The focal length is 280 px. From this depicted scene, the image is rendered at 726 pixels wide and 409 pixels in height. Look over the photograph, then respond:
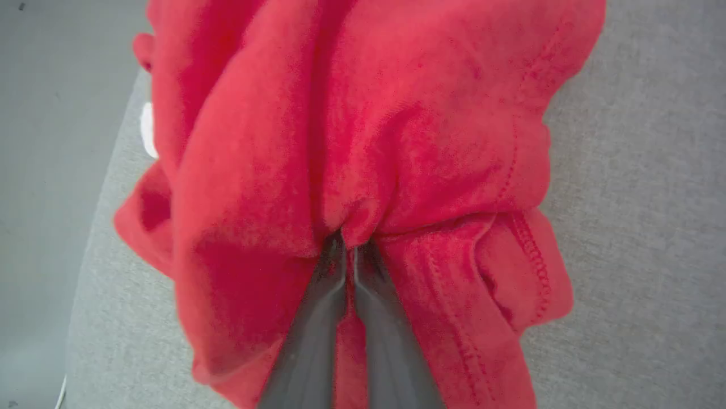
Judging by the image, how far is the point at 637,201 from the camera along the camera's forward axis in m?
0.12

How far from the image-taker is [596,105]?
129mm

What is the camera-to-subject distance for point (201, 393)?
0.15 m

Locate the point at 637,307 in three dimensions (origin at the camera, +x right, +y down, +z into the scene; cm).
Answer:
(11.7, 4.6, 11.2)

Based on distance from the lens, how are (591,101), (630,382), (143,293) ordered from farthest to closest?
(143,293) > (591,101) > (630,382)

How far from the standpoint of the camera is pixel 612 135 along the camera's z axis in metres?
0.12

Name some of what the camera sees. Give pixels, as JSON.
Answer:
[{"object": "garment", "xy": [397, 130]}]

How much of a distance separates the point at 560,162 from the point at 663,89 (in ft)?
0.21

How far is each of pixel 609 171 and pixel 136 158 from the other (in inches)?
9.52

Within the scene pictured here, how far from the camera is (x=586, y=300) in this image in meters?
0.12

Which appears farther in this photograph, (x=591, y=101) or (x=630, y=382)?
(x=591, y=101)

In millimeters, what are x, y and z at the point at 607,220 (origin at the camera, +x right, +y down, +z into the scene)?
(109, 10, 119)

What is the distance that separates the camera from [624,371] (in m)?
0.11

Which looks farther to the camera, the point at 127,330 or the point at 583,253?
the point at 127,330

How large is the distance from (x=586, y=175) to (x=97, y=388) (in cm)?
29.7

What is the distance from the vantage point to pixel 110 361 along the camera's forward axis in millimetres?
162

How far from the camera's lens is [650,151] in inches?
4.79
